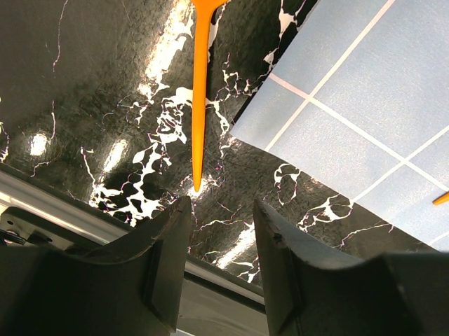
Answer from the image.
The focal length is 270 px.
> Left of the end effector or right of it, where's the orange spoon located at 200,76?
Left for the orange spoon located at 200,76.
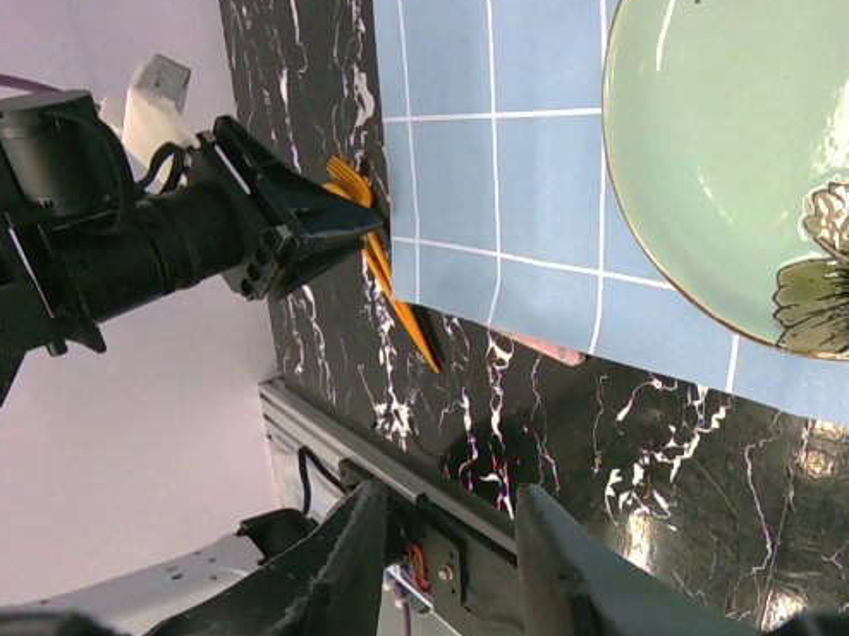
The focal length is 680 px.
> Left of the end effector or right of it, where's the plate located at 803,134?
Right for the plate located at 803,134.
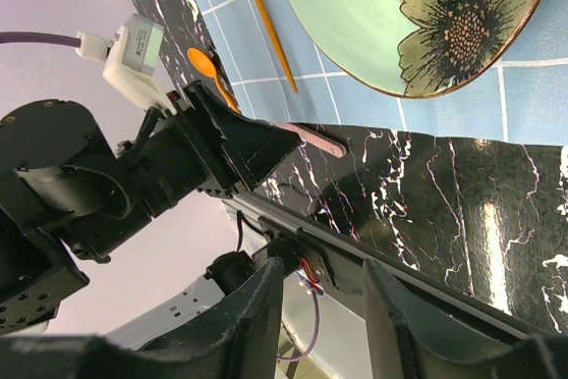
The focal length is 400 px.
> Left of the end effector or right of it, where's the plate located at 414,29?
Right for the plate located at 414,29.
